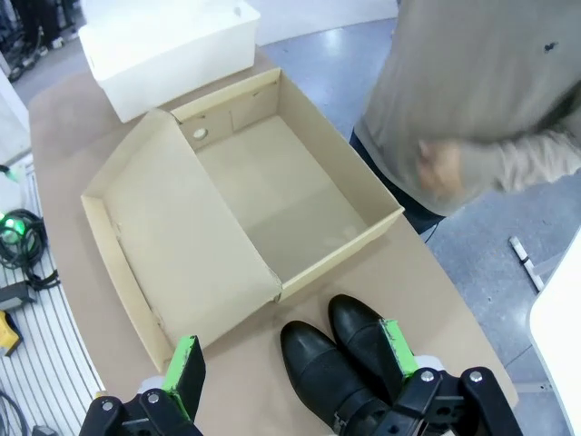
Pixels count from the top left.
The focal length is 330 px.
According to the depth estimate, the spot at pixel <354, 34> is 2.299 m from the camera.
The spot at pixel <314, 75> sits 2.048 m from the camera.
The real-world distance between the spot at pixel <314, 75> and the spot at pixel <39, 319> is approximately 2.053 m.
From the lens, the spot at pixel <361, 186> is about 0.523 m away.
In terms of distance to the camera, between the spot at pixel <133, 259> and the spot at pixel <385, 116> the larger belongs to the spot at pixel <385, 116>.
